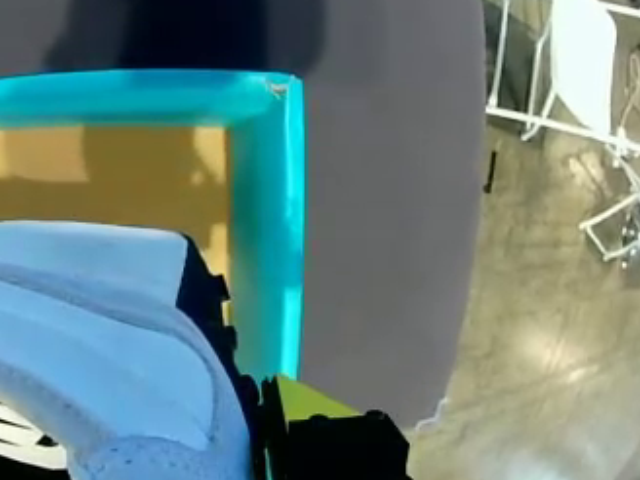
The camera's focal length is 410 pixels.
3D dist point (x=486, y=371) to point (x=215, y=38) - 1.770 m
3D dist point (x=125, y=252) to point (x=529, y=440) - 2.638 m
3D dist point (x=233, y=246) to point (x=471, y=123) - 0.240 m
